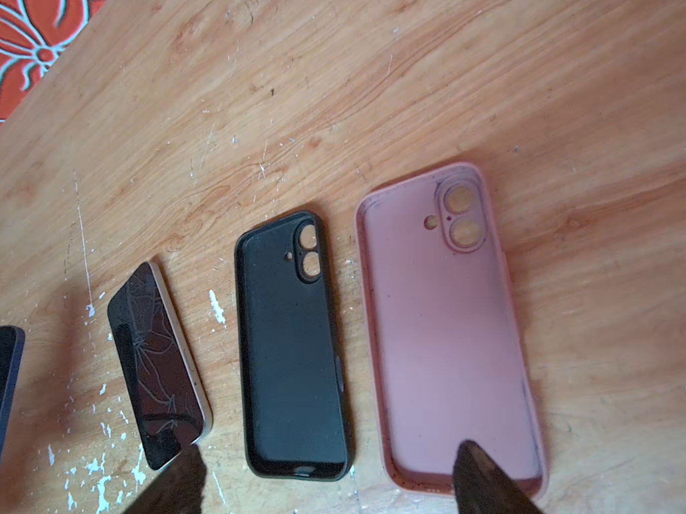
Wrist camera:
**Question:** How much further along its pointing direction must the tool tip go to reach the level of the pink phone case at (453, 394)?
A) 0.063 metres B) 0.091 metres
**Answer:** A

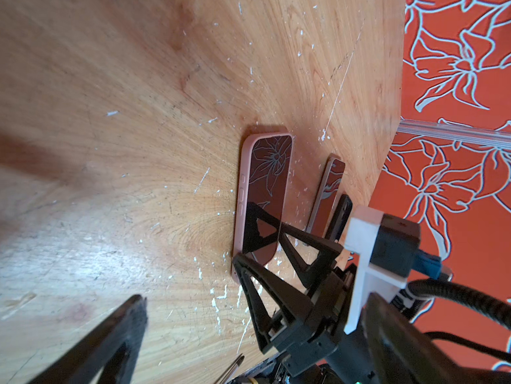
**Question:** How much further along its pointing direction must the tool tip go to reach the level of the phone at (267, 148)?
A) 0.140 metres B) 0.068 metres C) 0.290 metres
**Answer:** A

